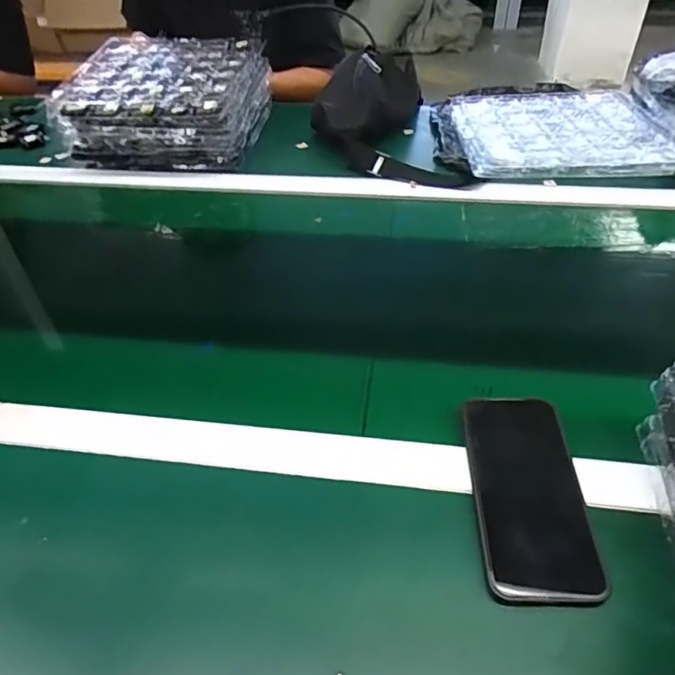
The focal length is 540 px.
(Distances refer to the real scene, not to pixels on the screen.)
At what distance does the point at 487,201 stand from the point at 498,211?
0.91 inches

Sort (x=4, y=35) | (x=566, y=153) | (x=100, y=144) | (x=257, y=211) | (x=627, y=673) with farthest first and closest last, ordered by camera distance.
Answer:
(x=4, y=35) > (x=257, y=211) > (x=100, y=144) > (x=566, y=153) > (x=627, y=673)

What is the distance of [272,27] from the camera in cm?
108.1

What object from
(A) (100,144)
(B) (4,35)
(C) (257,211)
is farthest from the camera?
(B) (4,35)

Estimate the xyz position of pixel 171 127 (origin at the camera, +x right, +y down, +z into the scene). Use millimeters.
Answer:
(-232, -293, 755)

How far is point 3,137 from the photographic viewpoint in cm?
87.6

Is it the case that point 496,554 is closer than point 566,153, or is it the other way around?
point 496,554

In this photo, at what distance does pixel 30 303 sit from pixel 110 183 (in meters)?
0.40

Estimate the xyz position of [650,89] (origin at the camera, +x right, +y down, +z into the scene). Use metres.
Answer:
(0.466, -0.370, 0.804)

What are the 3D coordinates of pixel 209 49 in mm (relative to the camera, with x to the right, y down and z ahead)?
(-213, -479, 898)

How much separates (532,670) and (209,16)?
1.22 metres

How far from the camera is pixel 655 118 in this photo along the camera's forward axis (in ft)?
2.52

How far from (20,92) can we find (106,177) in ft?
1.54

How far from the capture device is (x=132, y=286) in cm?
111.8

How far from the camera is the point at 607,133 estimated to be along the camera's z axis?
0.74 metres

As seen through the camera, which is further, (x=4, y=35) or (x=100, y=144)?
(x=4, y=35)

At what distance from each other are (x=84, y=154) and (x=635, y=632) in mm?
882

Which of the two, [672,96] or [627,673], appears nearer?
[627,673]

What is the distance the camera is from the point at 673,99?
74.4cm

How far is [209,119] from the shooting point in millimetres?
736

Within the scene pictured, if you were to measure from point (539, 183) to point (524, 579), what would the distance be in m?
0.56

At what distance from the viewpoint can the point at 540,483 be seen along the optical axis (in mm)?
397

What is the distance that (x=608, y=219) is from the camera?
789mm
